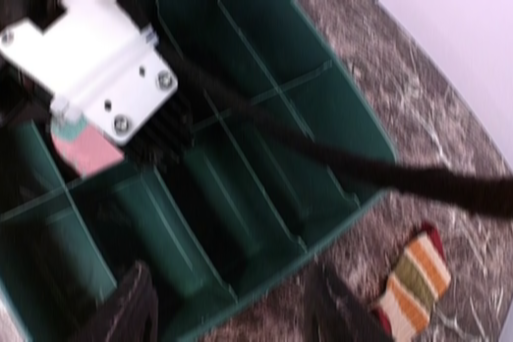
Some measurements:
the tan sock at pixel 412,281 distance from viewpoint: 12 inches
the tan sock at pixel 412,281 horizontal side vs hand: right
